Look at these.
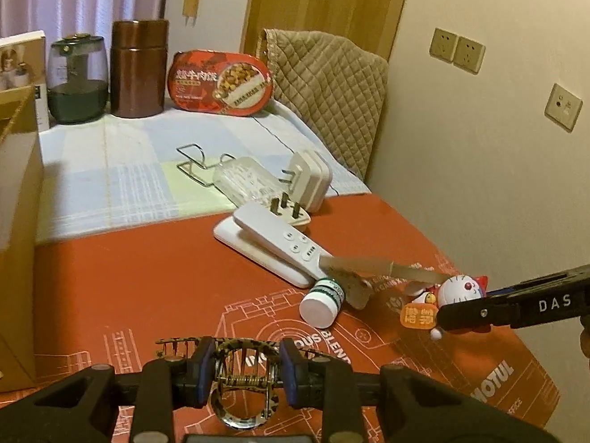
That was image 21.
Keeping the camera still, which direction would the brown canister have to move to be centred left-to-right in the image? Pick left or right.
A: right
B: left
A
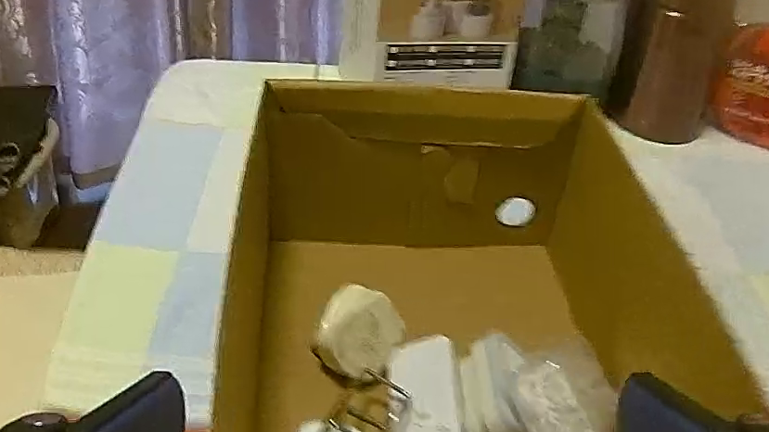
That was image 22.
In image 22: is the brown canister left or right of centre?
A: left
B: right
B
